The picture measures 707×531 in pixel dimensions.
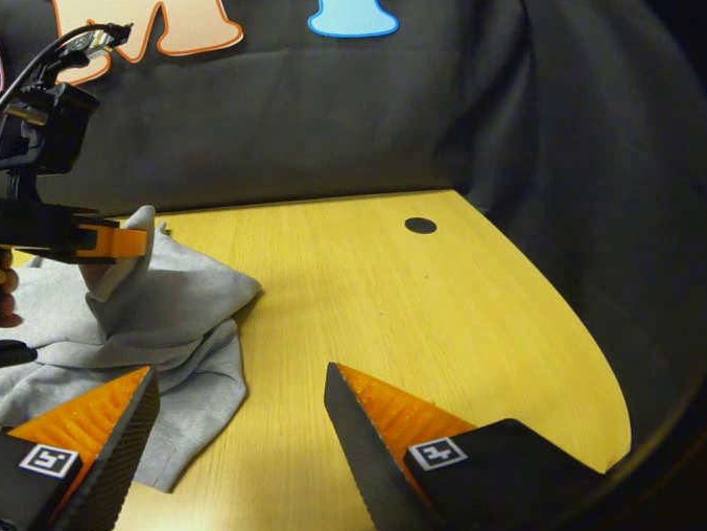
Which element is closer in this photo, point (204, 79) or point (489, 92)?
point (204, 79)

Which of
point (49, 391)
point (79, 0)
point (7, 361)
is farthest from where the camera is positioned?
point (79, 0)

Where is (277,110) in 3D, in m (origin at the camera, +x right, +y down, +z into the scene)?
(-0.117, -0.307, 0.519)

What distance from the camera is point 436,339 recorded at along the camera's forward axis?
342mm

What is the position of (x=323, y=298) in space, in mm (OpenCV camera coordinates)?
(-34, 43, 390)

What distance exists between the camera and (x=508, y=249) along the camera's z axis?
497 mm

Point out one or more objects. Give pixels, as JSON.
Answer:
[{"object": "lifted grey cloth", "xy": [128, 270]}]

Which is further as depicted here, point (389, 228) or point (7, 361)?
point (389, 228)

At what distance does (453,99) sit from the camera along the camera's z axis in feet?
1.934

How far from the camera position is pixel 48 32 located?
270 mm

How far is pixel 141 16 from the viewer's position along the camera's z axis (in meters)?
0.339

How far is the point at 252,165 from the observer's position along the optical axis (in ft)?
1.863

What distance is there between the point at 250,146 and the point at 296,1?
33.2 centimetres

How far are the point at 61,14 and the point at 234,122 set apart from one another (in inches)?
17.77

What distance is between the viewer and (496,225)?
0.784 meters

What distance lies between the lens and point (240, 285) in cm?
34.9

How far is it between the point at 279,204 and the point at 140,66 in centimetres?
39.9

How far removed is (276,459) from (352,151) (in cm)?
55.7
